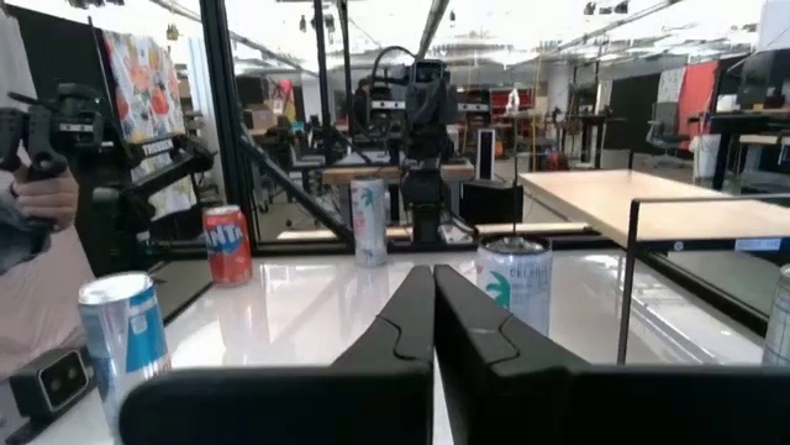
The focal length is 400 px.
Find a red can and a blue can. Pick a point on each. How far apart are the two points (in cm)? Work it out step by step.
Red can: pixel (226, 235), depth ≈ 61.2 cm
Blue can: pixel (119, 304), depth ≈ 28.4 cm
Offset in the image plane ≈ 7.1 cm
Depth offset = 61.2 - 28.4 = 32.8 cm
Straight-line distance = sqrt(offset in the image plane^2 + depth offset^2) = sqrt(7.1^2 + 32.8^2) = 33.6 cm
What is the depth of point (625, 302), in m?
0.34
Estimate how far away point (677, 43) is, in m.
4.09
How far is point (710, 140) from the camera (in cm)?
339.3
